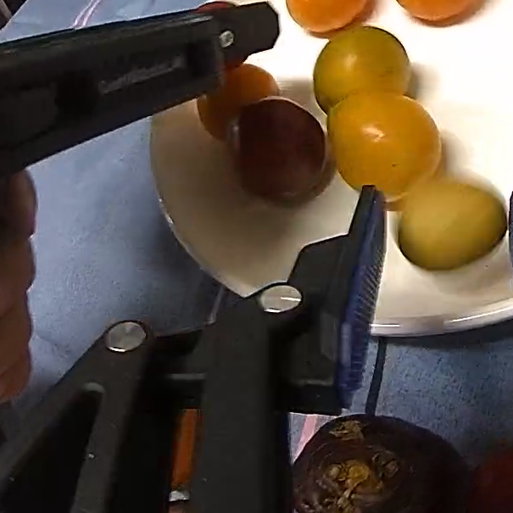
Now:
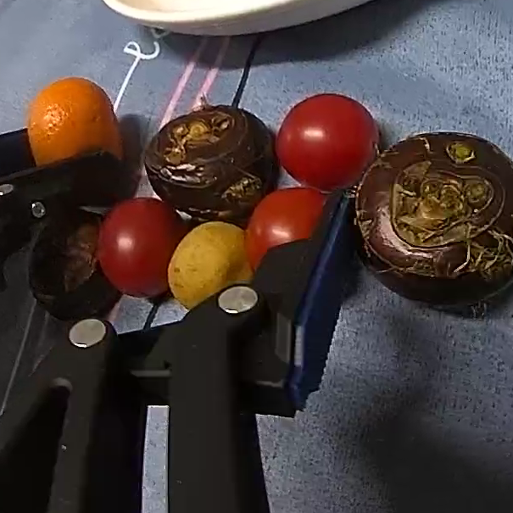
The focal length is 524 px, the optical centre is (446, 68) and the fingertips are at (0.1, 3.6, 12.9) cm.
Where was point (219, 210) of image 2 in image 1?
out of view
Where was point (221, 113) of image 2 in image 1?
[383, 448]
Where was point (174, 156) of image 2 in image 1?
[339, 511]
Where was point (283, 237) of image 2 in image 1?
out of view
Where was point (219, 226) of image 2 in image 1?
out of view
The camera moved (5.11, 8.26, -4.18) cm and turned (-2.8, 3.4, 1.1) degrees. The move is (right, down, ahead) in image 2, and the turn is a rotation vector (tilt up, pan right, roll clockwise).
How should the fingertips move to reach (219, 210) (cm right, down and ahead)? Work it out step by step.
In image 1: out of view, so can't triangulate
Depth ≈ 14.1 cm
Right of the camera ≈ -6.7 cm
Down from the camera ≈ 4.2 cm
From the fingertips = (right, down, depth) - fingertips = (-6.7, 4.2, 14.1) - (0.1, 3.6, 12.9) = (-6.8, 0.6, 1.2) cm
Between the fingers? no
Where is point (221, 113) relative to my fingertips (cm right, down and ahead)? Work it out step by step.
In image 1: (383, 448)
Lens distortion: too large to triangulate
Depth ≈ 15.9 cm
Right of the camera ≈ -7.3 cm
Down from the camera ≈ 1.4 cm
From the fingertips = (right, down, depth) - fingertips = (-7.3, 1.4, 15.9) - (0.1, 3.6, 12.9) = (-7.4, -2.2, 3.0) cm
Between the fingers? no
